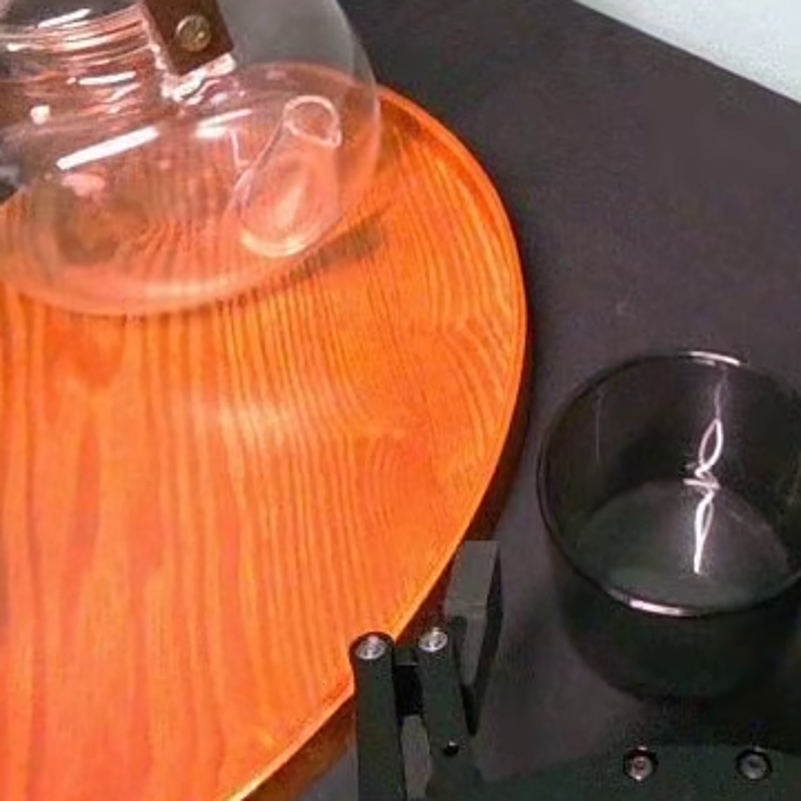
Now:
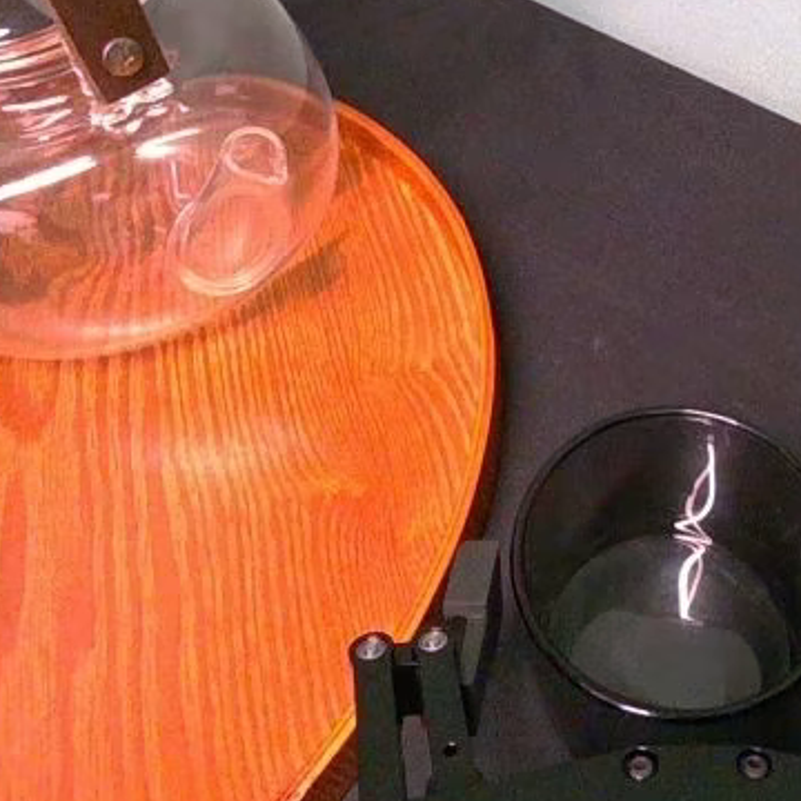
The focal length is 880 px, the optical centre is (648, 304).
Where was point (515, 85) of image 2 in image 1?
[543, 72]
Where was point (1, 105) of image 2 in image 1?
[78, 79]
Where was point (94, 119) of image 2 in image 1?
[165, 91]
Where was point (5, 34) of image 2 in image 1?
[86, 14]
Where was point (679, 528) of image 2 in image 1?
[692, 473]
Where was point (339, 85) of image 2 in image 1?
[381, 70]
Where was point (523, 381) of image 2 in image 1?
[551, 340]
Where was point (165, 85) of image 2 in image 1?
[229, 61]
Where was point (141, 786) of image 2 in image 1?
[207, 686]
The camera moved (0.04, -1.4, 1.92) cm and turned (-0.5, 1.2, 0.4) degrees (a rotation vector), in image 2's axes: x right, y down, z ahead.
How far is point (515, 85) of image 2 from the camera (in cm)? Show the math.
Same point in image 1: (543, 72)
Lens distortion: small
Without the rotation = (543, 72) rotated by (0.5, -1.2, -0.4) degrees = (522, 64)
Parallax in y = 64 - 85 = -21 px
Pixels from centre = 64 - 304 = -240 px
Depth = (focal length × move down - pixels from centre × move ahead) / parallax = (880 × (-1.4) - (-240) × 1.92) / (-21) = (-1232 - (-460.8)) / (-21) = -771.2 / (-21) = 36.7 cm
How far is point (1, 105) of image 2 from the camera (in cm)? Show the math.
Same point in image 1: (78, 79)
Lens distortion: too large to triangulate
Estimated depth ≈ 22.0 cm
